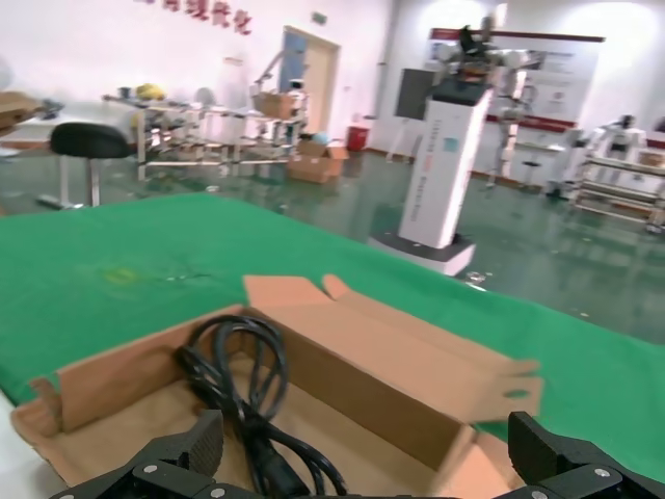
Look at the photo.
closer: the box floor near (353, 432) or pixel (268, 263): The box floor near (353, 432).
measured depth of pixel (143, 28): 4.3 metres.
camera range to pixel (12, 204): 2.9 metres.
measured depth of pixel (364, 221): 3.9 metres.
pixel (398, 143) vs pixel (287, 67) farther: Pixel (398, 143).
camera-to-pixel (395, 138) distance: 7.2 metres.
